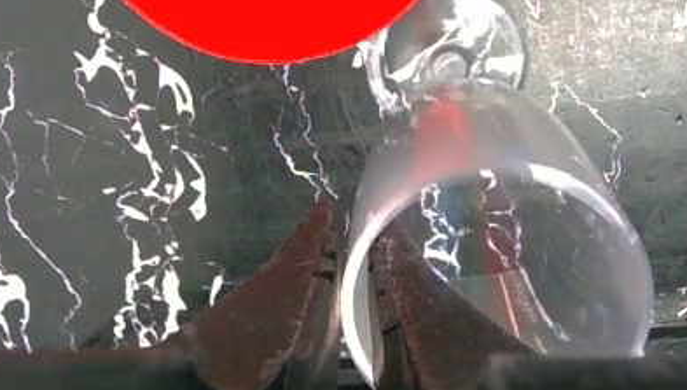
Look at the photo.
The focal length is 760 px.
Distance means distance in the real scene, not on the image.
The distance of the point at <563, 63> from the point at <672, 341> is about 158 mm.
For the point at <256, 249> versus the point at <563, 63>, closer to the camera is the point at <563, 63>.
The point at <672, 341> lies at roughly 379 mm from the camera.
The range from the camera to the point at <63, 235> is 387 mm.
